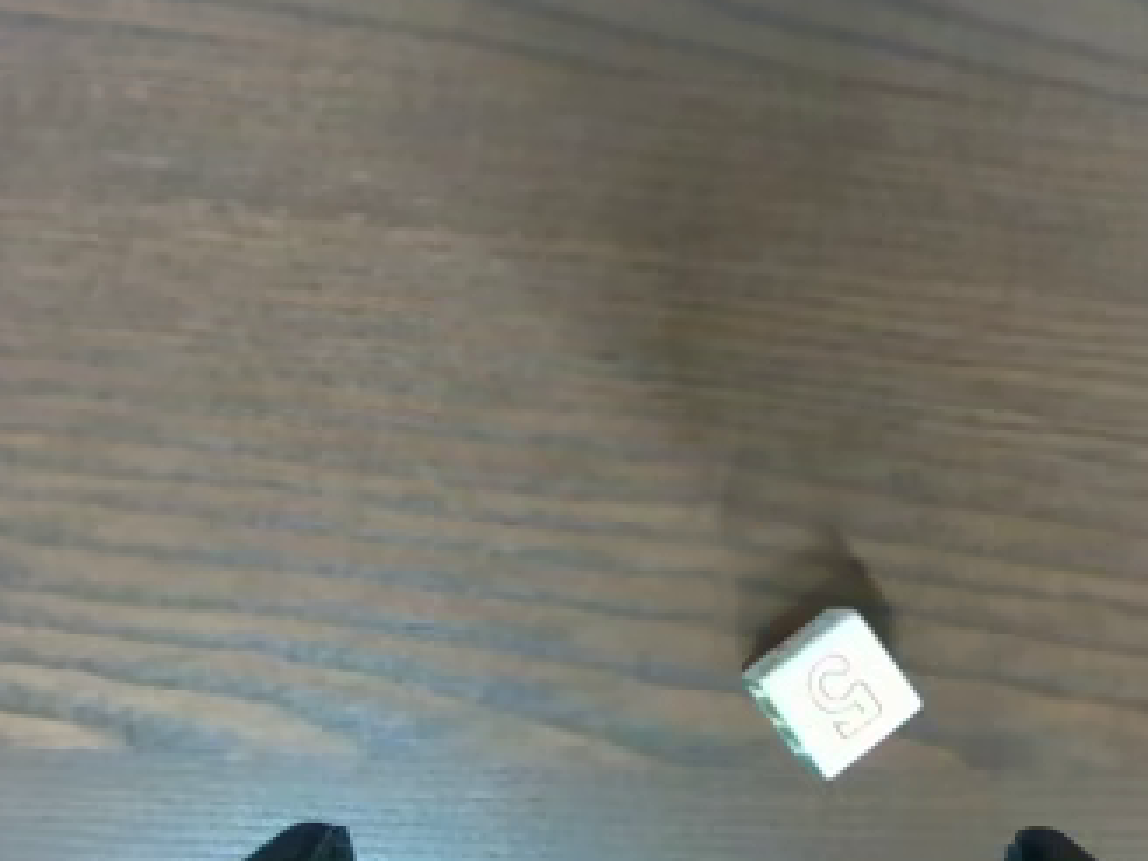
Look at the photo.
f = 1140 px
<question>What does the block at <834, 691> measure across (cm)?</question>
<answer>3.2 centimeters</answer>
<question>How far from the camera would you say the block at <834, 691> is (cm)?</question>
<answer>27.9 centimeters</answer>
